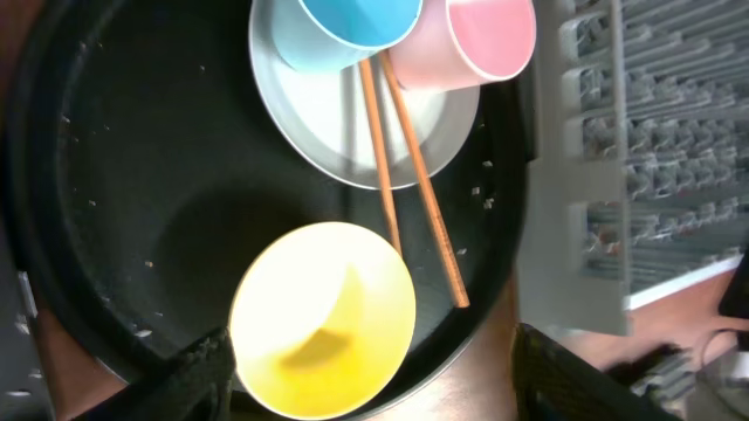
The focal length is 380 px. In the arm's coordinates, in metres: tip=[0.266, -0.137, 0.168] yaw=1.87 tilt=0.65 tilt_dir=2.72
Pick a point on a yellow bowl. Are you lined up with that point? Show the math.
Yellow bowl: pixel (323, 317)
Where the gripper would land if lowered vertically: (263, 271)
Offset right in the picture ≈ 0.050 m
Offset up in the picture ≈ -0.042 m
Picture right, in the arm's axes = (cos(yaw), sin(yaw)) = (cos(1.87), sin(1.87)) = (-0.295, 0.956)
Picture up, in the arm's axes = (-sin(yaw), cos(yaw)) = (-0.956, -0.295)
Move = offset right · picture right + offset up · picture up = 0.050 · (-0.295, 0.956) + (-0.042) · (-0.956, -0.295) = (0.025, 0.060) m
Goal = tip + move = (0.266, -0.137) + (0.025, 0.060) = (0.291, -0.077) m
Length of the move = √(0.025² + 0.060²) = 0.065 m
Lined up (within 0.02 m)? 0.065 ≥ 0.02, so no
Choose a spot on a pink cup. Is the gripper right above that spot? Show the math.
Pink cup: pixel (482, 33)
Where the gripper would land if lowered vertically: (263, 271)
Offset right in the picture ≈ 0.152 m
Offset up in the picture ≈ 0.170 m
Picture right, in the arm's axes = (cos(yaw), sin(yaw)) = (cos(1.87), sin(1.87)) = (-0.295, 0.956)
Picture up, in the arm's axes = (-sin(yaw), cos(yaw)) = (-0.956, -0.295)
Move = offset right · picture right + offset up · picture up = 0.152 · (-0.295, 0.956) + 0.170 · (-0.956, -0.295) = (-0.207, 0.095) m
Goal = tip + move = (0.266, -0.137) + (-0.207, 0.095) = (0.059, -0.042) m
Length of the move = √((-0.207)² + 0.095²) = 0.228 m
Lined up (within 0.02 m)? 0.228 ≥ 0.02, so no
